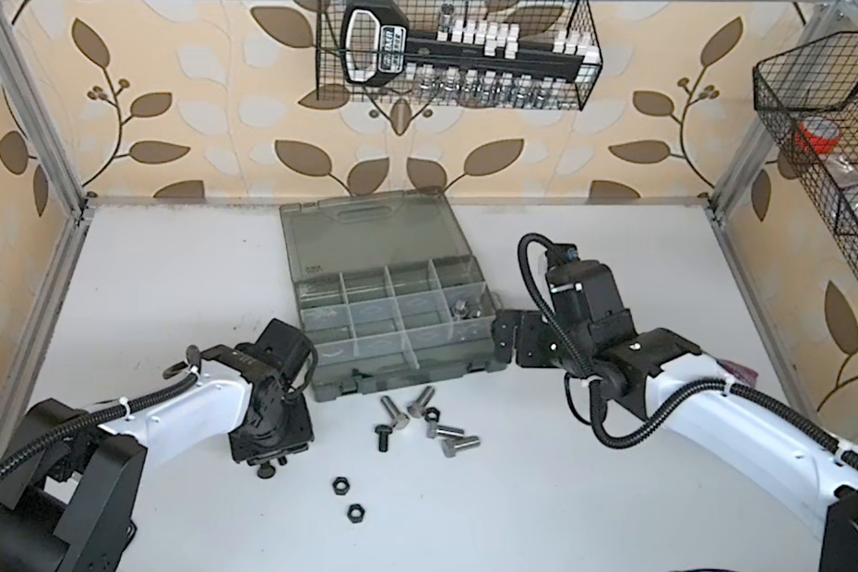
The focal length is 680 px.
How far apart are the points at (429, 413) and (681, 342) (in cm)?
40.9
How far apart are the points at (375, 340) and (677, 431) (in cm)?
48.6
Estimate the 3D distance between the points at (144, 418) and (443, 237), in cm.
73.4
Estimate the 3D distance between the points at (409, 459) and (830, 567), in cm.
54.3
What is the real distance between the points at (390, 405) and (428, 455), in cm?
8.6
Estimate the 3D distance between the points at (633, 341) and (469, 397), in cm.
37.3
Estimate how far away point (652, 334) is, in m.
0.643
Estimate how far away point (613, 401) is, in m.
0.630
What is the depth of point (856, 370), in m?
0.947
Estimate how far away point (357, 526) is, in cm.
87.1
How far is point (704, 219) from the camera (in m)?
1.205
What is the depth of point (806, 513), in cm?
48.3
